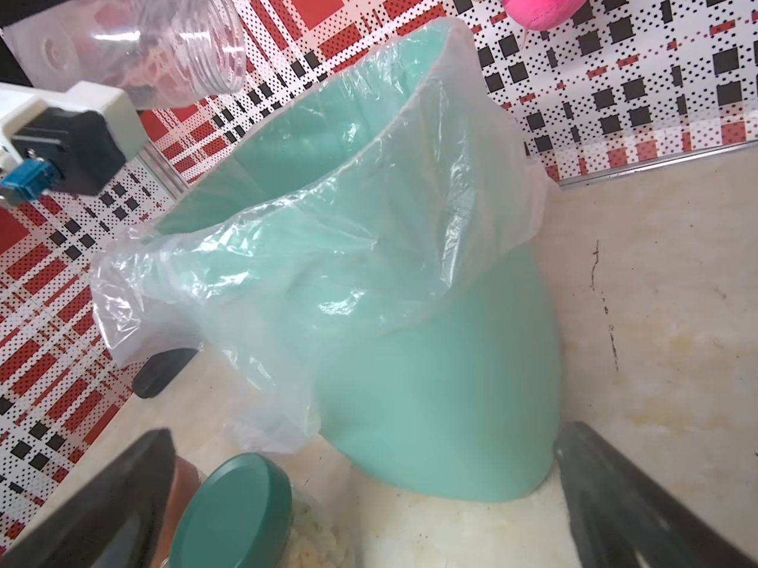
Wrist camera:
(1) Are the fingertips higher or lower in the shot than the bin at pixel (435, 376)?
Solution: lower
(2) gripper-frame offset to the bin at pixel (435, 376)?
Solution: 37 mm right; 64 mm down; 90 mm forward
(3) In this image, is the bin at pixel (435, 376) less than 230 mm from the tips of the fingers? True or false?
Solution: true
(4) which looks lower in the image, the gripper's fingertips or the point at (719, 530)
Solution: the point at (719, 530)
